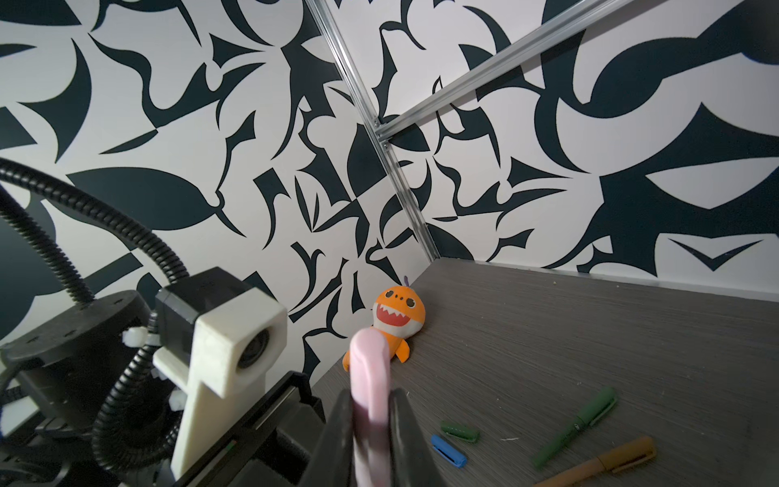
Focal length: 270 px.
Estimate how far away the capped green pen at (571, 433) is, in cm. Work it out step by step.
Actual span ≈ 13.7 cm
Edges: (536, 468), (615, 391)
Apparent span = √((615 − 536)² + (468 − 391)²) = 110 px
Depth = focal length × actual span / apparent span = 270 × 13.7 / 110 = 33.6 cm
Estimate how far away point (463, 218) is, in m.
0.749
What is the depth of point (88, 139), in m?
0.509
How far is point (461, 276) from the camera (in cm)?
73.1
